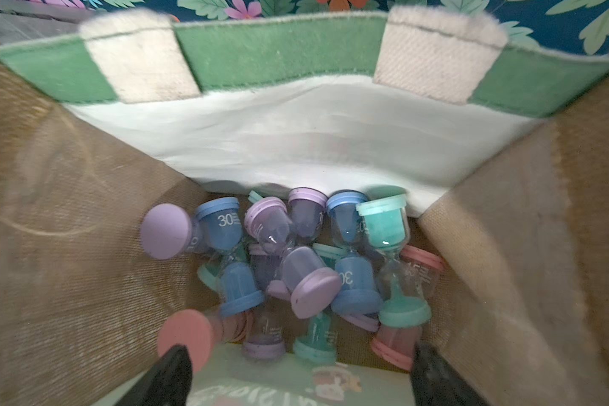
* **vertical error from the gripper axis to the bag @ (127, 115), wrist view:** Up by 6 cm
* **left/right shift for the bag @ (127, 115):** Left by 8 cm
